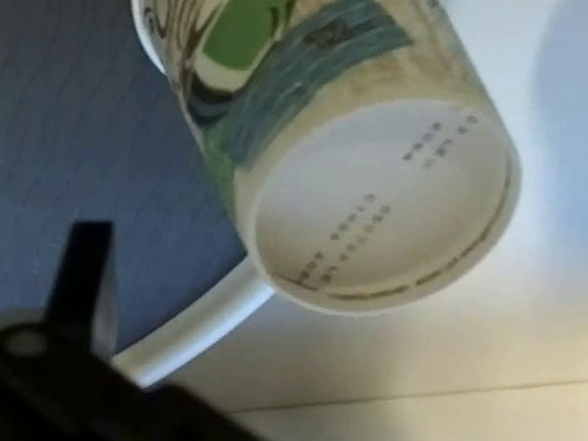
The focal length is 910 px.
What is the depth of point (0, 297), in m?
0.342
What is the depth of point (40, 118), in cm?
30.1
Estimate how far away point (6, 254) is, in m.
0.331
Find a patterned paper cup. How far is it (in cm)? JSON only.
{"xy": [299, 40], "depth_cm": 19.8}
